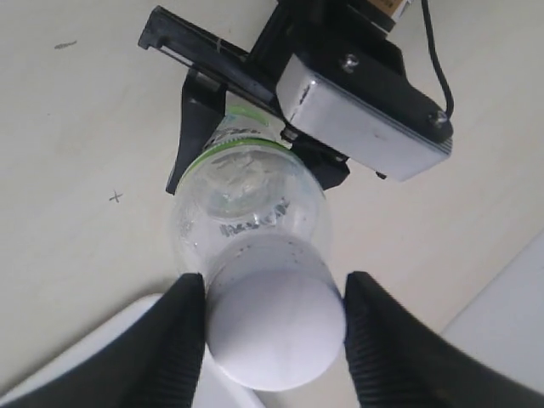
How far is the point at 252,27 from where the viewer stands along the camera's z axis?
31.9cm

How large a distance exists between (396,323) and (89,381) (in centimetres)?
5.8

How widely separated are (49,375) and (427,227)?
0.38 meters

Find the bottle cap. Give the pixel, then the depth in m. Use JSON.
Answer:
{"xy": [276, 331], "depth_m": 0.104}

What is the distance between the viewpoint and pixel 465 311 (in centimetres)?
52.6

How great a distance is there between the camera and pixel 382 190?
16.53 inches

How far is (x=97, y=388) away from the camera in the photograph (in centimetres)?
6.5

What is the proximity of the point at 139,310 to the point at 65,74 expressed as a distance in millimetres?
183

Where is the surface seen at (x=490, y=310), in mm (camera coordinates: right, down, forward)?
(264, 148, 510)

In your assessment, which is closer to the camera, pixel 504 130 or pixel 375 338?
pixel 375 338

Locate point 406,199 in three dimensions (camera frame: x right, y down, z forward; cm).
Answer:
(14.1, 1.2, 43.7)

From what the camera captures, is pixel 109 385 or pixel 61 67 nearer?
pixel 109 385

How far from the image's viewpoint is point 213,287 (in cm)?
10.5

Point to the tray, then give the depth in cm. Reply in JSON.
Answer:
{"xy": [228, 390], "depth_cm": 39.5}

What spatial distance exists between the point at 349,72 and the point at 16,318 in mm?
286

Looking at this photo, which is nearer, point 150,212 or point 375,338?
point 375,338

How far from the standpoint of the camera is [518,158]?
1.630ft

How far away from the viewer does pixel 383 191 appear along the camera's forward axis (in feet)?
1.38

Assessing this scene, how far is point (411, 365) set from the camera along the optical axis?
7.4cm
